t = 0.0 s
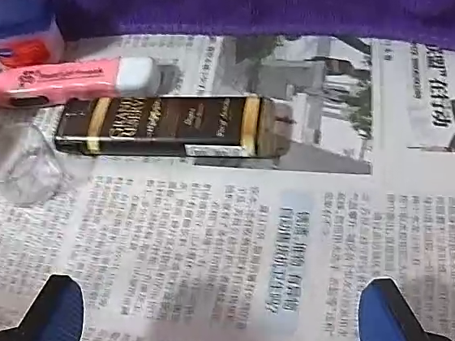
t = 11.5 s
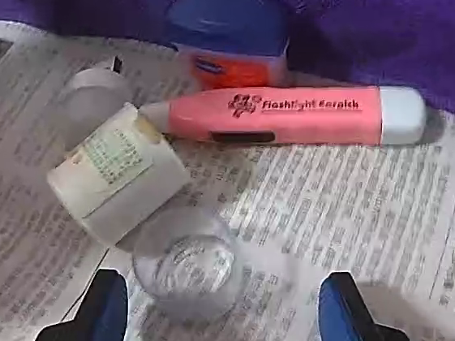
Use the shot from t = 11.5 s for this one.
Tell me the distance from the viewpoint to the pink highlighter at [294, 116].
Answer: 14.4cm.
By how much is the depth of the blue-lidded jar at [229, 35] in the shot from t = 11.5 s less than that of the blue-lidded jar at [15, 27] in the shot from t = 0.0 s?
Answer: 4.8cm.
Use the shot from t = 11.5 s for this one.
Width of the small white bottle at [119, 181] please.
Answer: 3.2cm.
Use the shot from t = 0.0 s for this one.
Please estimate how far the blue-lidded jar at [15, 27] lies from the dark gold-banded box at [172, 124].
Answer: 8.1cm.
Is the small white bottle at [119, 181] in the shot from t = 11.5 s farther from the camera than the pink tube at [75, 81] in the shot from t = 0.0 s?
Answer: No.
